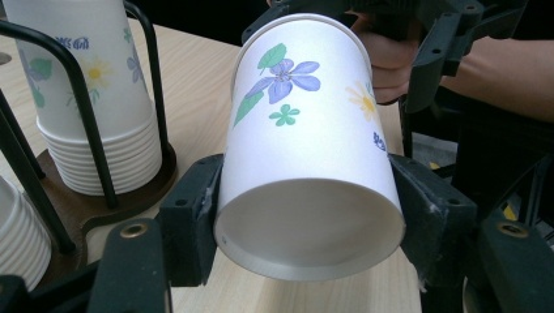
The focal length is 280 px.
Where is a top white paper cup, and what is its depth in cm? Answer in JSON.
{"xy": [310, 219], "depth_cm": 6.8}
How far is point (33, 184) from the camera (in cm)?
13.8
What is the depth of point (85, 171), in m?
0.189
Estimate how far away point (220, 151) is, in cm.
28.6
